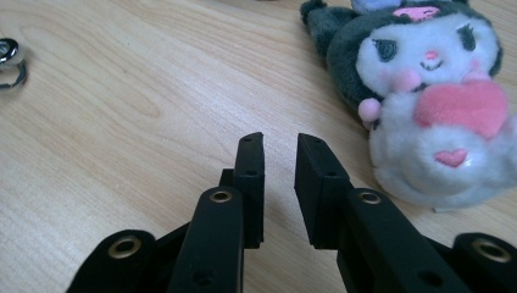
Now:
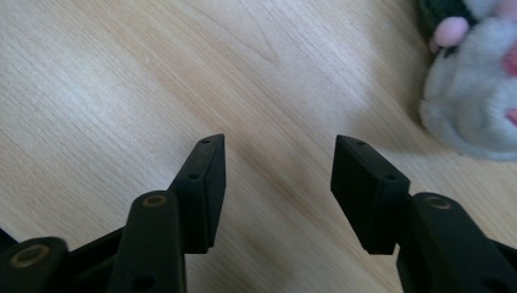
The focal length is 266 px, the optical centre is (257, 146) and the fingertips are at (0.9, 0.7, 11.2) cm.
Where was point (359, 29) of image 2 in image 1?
[301, 125]
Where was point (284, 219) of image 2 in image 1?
out of view
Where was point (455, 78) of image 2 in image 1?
[388, 142]
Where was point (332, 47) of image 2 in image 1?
[283, 142]
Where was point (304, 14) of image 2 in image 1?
[252, 122]
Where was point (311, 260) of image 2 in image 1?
out of view
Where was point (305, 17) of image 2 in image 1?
[254, 124]
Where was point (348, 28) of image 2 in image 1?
[292, 126]
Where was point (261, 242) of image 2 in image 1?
out of view
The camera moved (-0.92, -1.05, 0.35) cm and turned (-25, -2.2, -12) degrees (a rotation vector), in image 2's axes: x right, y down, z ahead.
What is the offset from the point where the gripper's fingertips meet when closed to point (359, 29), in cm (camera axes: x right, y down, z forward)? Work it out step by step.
Match in image 1: (301, 125)
Lens distortion: small
Corrected for the turn = (301, 125) rotated by (25, 2.2, 12) degrees = (336, 9)
Shift in x = 336 − 359 = -23 px
Pixels from centre = 336 − 257 = 79 px
Depth = (focal length × move right − pixels from centre × move ahead) ÷ shift = (266 × (-0.92) − 79 × 0.35) ÷ (-23) = (-244.72 − 27.65) ÷ (-23) = -272.37 ÷ (-23) = 11.8 cm
Right of the camera = (x − centre x) × depth ÷ focal length = (359 − 257) × 11.8 ÷ 266 = 4.5 cm
Down from the camera = (y − centre y) × depth ÷ focal length = (29 − 146) × 11.8 ÷ 266 = -5.2 cm
Offset = (right, down, depth) − fingertips = (4.5, -5.2, 11.8) − (0.9, 0.7, 11.2) = (3.6, -5.9, 0.6) cm
Between the fingers? no
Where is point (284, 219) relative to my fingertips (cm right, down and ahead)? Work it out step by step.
Match in image 1: out of view, so can't triangulate
Depth by eye ≈ 12.0 cm
Right of the camera = (x − centre x) × depth ÷ focal length = (284 − 257) × 12.0 ÷ 266 = 1.2 cm
Down from the camera = (y − centre y) × depth ÷ focal length = (219 − 146) × 12.0 ÷ 266 = 3.3 cm
Offset = (right, down, depth) − fingertips = (1.2, 3.3, 12.0) − (0.9, 0.7, 11.2) = (0.3, 2.6, 0.8) cm
Between the fingers? no
